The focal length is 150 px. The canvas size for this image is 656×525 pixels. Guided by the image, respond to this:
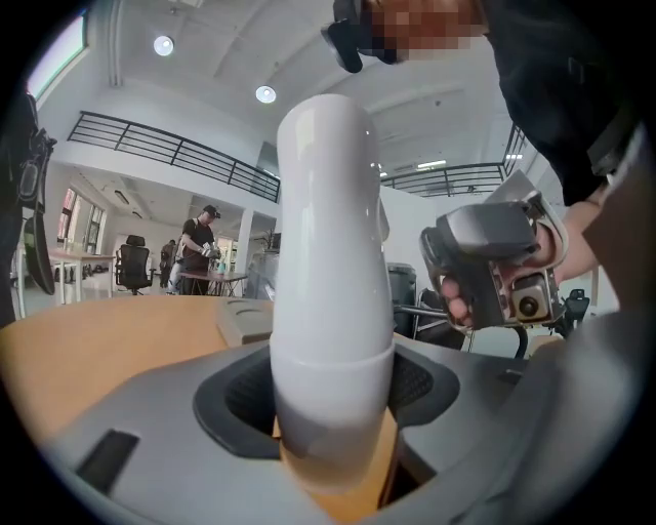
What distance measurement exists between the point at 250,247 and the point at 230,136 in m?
6.19

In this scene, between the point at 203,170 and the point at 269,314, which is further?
the point at 203,170

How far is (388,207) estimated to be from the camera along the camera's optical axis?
3.07m

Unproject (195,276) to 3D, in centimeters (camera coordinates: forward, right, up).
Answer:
(161.0, -169.5, -21.8)

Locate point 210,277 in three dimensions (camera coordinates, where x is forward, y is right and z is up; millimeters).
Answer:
(1713, -1520, -234)

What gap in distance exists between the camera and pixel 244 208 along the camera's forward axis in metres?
4.91

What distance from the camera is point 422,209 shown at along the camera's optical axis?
2.64 m

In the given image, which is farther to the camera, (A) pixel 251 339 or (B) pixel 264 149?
(B) pixel 264 149

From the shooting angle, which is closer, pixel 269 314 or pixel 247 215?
pixel 269 314

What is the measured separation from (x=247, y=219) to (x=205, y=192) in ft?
5.51

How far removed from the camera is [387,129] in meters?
5.43

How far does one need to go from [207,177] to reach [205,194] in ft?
1.82

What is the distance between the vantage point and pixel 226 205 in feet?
15.42

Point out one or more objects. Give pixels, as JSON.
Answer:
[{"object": "spray bottle", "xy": [343, 482]}]

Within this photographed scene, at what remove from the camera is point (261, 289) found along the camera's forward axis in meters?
1.72

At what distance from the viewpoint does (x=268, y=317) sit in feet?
1.45

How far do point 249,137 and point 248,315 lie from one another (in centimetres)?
719.2

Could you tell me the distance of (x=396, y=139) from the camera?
5.87 m
